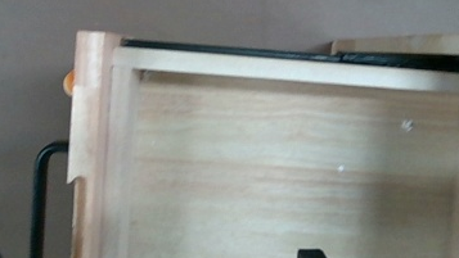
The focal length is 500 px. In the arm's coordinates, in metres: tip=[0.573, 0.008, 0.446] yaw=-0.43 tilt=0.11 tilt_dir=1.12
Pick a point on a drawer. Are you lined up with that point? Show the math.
Drawer: pixel (283, 199)
Where the gripper would land: (166, 125)
Gap right in the image ≈ 0.093 m
Gap up in the image ≈ -0.062 m
Image right, in the arm's axes = (cos(yaw), sin(yaw)) = (cos(-0.43), sin(-0.43)) = (0.909, -0.417)
Image up, in the arm's axes = (-sin(yaw), cos(yaw)) = (0.417, 0.909)
Move = gap right * image right + gap up * image up = 0.093 * (0.909, -0.417) + (-0.062) * (0.417, 0.909) = (0.059, -0.095) m
Goal = tip + move = (0.573, 0.008) + (0.059, -0.095) = (0.632, -0.087) m
Length of the move = sqrt(0.059^2 + (-0.095)^2) = 0.112 m
Lined up (within 0.02 m)? 0.112 >= 0.02, so no
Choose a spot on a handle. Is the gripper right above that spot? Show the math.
Handle: pixel (40, 249)
Where the gripper would land: (166, 125)
Gap right in the image ≈ -0.091 m
Gap up in the image ≈ -0.082 m
Image right, in the arm's axes = (cos(yaw), sin(yaw)) = (cos(-0.43), sin(-0.43)) = (0.909, -0.417)
Image up, in the arm's axes = (-sin(yaw), cos(yaw)) = (0.417, 0.909)
Move = gap right * image right + gap up * image up = -0.091 * (0.909, -0.417) + (-0.082) * (0.417, 0.909) = (-0.117, -0.037) m
Goal = tip + move = (0.573, 0.008) + (-0.117, -0.037) = (0.456, -0.029) m
Length of the move = sqrt((-0.117)^2 + (-0.037)^2) = 0.123 m
Lined up (within 0.02 m)? 0.123 >= 0.02, so no
